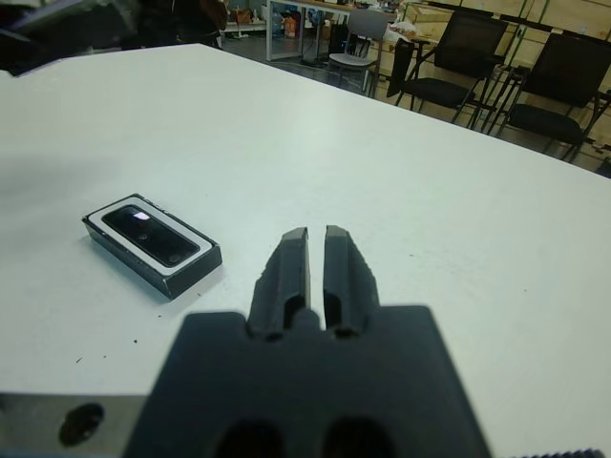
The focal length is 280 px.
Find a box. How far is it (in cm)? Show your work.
Location: (162, 248)
Opposite edges: (131, 267), (172, 215)
Apparent size = sqrt((172 - 131)^2 + (267 - 215)^2) = 66 px
True size: about 5.2 cm
Depth = focal length * true size / apparent size = 280 * 5.2 / 66 = 22.1 cm
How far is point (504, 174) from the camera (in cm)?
41.8
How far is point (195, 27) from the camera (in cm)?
200.2
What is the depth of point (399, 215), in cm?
31.7
